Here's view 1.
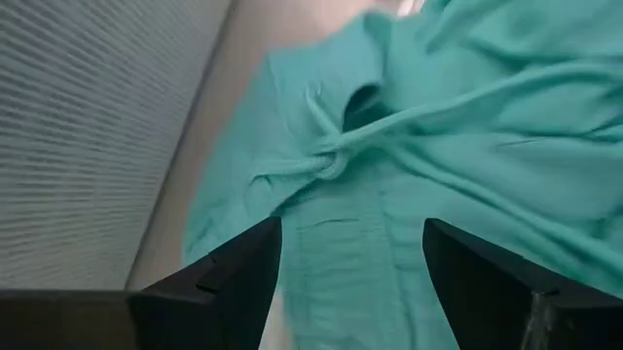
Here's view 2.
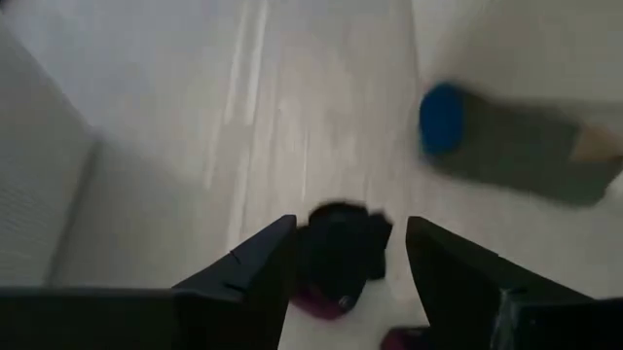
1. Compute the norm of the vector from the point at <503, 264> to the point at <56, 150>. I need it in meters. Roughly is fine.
0.26 metres
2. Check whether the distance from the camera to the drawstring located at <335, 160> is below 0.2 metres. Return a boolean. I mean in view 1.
true
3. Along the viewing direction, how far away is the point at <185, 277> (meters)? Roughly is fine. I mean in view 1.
0.06 metres, roughly.
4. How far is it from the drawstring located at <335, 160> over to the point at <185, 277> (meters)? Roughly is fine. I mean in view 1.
I get 0.12 metres.
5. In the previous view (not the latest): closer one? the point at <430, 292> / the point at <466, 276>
The point at <466, 276> sits closer.
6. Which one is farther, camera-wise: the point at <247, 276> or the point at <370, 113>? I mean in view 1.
The point at <370, 113>.
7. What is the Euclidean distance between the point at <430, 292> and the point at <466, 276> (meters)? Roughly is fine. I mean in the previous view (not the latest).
My estimate is 0.09 metres.
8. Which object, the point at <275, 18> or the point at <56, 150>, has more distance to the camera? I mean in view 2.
Probably the point at <275, 18>.
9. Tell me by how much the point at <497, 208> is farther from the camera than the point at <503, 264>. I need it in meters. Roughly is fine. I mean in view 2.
Something like 0.20 metres.
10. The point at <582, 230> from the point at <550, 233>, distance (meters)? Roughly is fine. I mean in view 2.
They're about 0.03 metres apart.
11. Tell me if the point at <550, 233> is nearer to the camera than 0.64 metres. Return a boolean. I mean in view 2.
true
